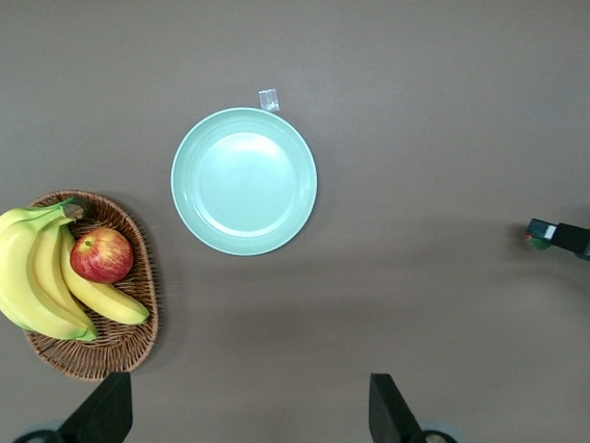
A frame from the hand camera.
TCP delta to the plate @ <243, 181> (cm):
left by 4, up by 9, forward by 40
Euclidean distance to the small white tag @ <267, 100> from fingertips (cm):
45
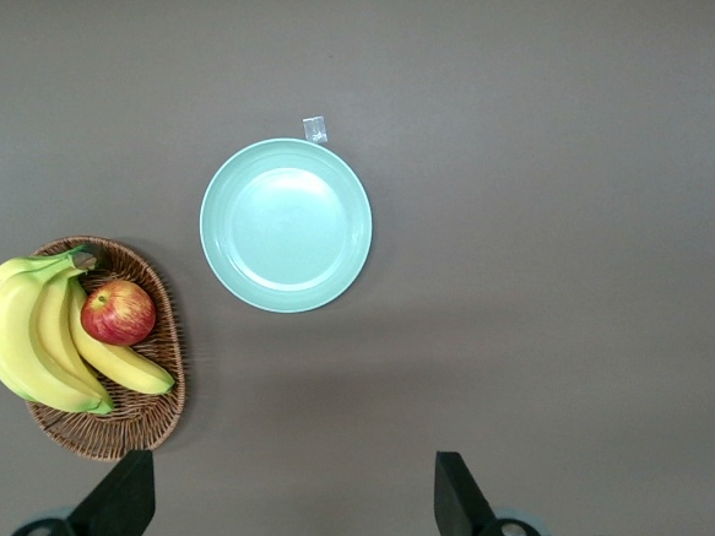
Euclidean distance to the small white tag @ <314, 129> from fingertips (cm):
45
